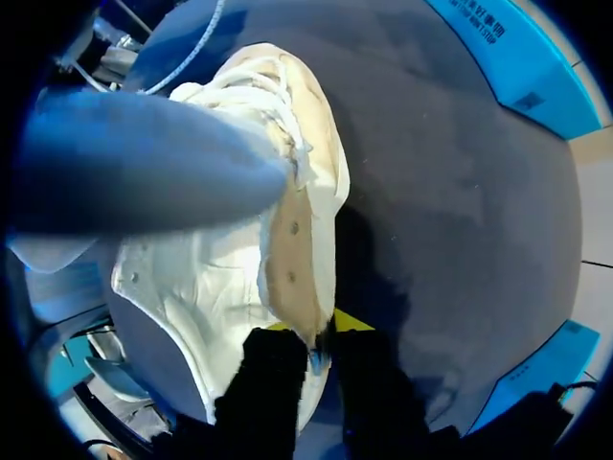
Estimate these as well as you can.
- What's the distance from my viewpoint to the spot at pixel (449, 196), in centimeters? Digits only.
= 15.4
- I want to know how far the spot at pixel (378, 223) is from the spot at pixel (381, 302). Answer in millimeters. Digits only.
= 68
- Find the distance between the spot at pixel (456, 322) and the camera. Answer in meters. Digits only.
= 0.159
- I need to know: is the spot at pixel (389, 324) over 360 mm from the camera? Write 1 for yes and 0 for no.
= 0
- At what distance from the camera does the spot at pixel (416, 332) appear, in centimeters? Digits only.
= 16.2
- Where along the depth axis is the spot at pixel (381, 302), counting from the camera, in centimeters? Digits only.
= 16.2
